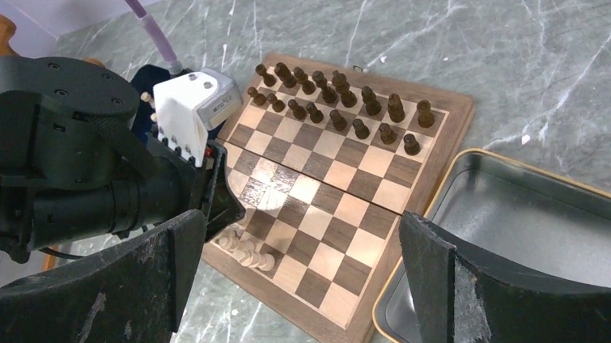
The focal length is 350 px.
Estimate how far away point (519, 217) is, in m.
0.33
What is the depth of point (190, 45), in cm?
61.3
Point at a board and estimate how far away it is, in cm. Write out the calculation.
Location: (326, 186)
Edges: (263, 303), (369, 74)
Size in the image = sqrt((369 - 263)^2 + (303 - 74)^2) = 252 px
Actual size ≈ 28.7 cm
Distance = focal length * actual size / size in the image = 350 * 28.7 / 252 = 39.9 cm
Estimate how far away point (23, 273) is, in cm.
56.2
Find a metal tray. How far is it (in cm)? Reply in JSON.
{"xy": [559, 226], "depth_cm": 31.1}
